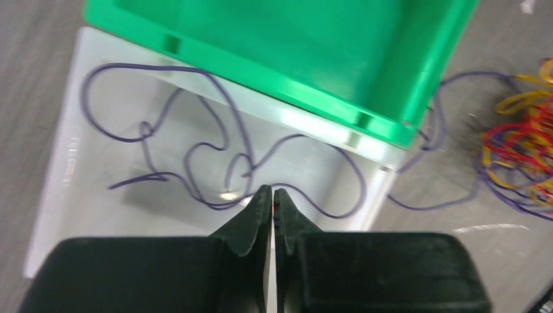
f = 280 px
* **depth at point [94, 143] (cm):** 14
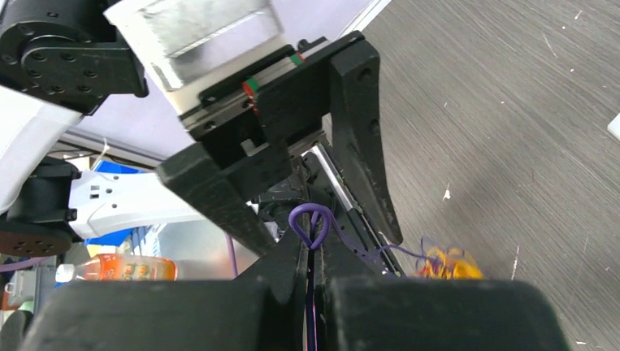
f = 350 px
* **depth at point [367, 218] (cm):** 49
